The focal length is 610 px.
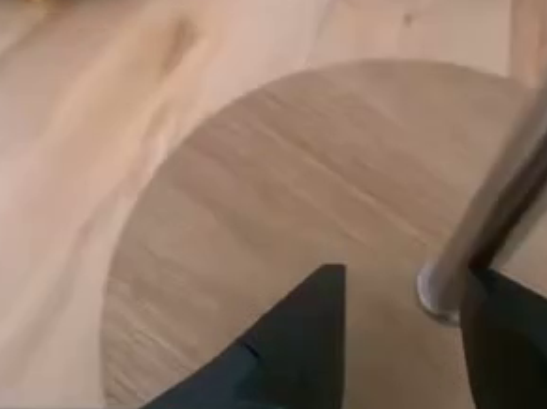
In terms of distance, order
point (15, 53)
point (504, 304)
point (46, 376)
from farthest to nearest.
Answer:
point (15, 53), point (46, 376), point (504, 304)

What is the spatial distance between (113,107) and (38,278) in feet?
0.283

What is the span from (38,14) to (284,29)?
12.2 centimetres

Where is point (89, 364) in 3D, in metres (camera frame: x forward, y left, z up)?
(0.180, 0.051, -0.045)

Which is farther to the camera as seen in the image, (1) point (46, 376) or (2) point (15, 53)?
(2) point (15, 53)

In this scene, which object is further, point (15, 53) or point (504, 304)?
point (15, 53)

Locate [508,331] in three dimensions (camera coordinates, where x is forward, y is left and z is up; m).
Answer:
(0.079, -0.032, -0.017)

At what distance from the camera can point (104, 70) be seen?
28.0 cm

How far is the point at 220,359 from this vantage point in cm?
7.2

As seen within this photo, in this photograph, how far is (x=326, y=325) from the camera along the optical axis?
0.273 feet

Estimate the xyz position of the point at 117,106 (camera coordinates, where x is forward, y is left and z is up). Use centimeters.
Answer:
(26.1, 6.3, 4.1)

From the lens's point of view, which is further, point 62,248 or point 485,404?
point 62,248

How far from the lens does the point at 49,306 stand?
19.5cm

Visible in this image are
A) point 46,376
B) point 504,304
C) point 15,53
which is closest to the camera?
point 504,304

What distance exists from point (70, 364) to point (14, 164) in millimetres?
93

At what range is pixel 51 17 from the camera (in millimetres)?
311

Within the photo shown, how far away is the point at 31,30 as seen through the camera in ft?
0.995

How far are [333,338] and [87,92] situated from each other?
21.1cm

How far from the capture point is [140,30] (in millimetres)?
301

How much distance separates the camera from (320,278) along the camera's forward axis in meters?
0.098

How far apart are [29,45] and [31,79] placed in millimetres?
27

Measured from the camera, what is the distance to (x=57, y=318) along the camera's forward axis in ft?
0.629

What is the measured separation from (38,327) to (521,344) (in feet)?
0.501
